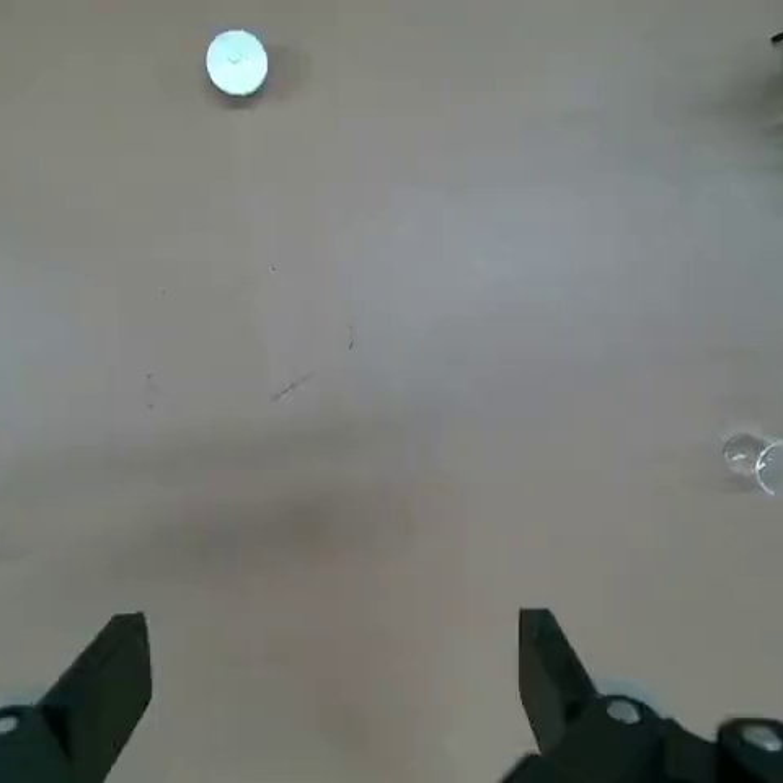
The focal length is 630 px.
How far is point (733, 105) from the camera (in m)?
0.564
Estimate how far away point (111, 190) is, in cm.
58.5
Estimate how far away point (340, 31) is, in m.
0.565
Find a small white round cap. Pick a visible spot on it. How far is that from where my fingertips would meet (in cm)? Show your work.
Where the fingertips would meet: pixel (339, 615), depth ≈ 15.6 cm
Small white round cap: pixel (235, 57), depth ≈ 53.7 cm
Forward = object depth − fingertip depth = 53.7 − 15.6 = 38.1 cm
Right of the fingertips ≈ -11.0 cm
Down from the fingertips ≈ -34.2 cm
Total distance = √(forward² + right² + down²) = √(38.1² + (-11.0)² + (-34.2)²) = 52.4 cm
